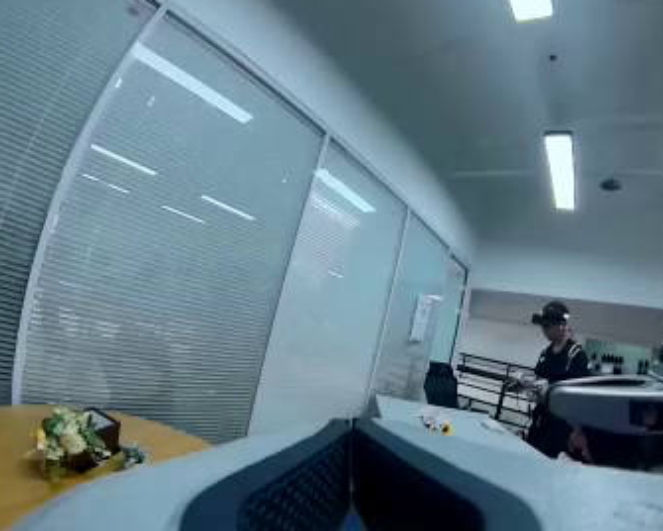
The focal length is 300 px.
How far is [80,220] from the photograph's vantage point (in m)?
0.92

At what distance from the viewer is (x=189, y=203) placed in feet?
4.03

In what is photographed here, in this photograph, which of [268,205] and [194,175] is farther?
[268,205]

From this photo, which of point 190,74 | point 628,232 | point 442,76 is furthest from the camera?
point 628,232

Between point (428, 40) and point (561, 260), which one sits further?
point (561, 260)

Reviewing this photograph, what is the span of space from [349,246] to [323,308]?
0.46 meters

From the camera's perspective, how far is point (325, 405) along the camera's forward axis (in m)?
1.98

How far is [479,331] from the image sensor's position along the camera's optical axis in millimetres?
4567

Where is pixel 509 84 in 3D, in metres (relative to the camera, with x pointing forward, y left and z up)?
(2.280, -1.629, 1.716)

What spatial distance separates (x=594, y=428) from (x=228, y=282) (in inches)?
55.78

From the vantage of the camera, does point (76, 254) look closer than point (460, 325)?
Yes

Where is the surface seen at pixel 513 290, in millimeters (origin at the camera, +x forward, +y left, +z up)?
(3855, -2615, -349)

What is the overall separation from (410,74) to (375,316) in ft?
7.46

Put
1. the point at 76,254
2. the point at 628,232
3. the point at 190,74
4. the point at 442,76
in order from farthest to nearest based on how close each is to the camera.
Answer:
the point at 628,232
the point at 442,76
the point at 190,74
the point at 76,254

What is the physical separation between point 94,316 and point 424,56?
298.1cm

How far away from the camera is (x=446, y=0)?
1.74 meters

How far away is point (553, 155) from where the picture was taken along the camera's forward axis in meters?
1.99

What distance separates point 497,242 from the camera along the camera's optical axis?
4151 mm

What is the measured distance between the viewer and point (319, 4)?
161.9 cm

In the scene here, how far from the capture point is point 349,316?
210.9 centimetres

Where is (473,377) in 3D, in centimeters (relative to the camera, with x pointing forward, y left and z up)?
(404.9, -213.5, -169.4)

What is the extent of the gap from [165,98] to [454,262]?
11.965 feet

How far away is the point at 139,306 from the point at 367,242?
1548 mm
